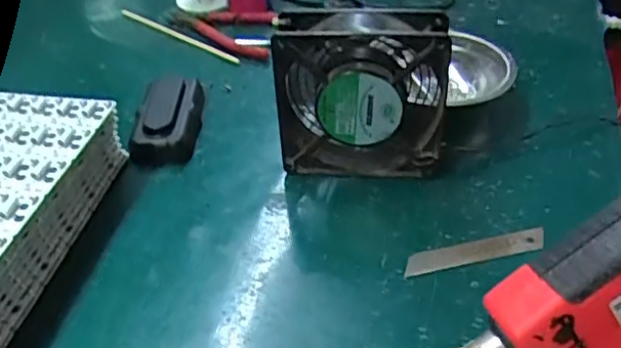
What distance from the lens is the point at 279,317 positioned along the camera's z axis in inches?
14.43

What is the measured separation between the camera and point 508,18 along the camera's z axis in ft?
2.106

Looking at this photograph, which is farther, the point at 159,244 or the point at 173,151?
the point at 173,151

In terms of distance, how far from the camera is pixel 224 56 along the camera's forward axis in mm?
611

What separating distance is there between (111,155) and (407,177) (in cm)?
23.0

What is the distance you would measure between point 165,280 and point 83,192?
0.320 feet

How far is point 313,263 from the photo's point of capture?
0.402m

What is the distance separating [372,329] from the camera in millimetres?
356

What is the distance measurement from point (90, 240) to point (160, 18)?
34.3 cm

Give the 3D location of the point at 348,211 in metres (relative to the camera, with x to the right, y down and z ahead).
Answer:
(0.028, 0.027, 0.439)

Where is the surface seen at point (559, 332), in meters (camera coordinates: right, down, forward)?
(0.082, 0.052, 0.199)

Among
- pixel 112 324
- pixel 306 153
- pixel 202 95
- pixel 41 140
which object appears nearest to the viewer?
pixel 112 324

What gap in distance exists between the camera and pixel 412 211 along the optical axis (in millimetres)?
431

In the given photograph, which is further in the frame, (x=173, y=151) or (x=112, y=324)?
(x=173, y=151)

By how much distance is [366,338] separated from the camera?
352 mm

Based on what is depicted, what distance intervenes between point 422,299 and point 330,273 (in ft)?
0.203

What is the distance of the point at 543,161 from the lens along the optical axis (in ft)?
1.526

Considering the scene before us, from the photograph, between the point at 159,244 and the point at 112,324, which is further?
the point at 159,244

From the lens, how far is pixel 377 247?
0.410 meters

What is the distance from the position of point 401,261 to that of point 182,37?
1.227ft

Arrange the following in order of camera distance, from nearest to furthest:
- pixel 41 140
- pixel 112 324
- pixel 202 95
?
pixel 112 324 < pixel 41 140 < pixel 202 95

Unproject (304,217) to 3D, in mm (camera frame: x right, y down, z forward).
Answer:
(-4, 31, 434)
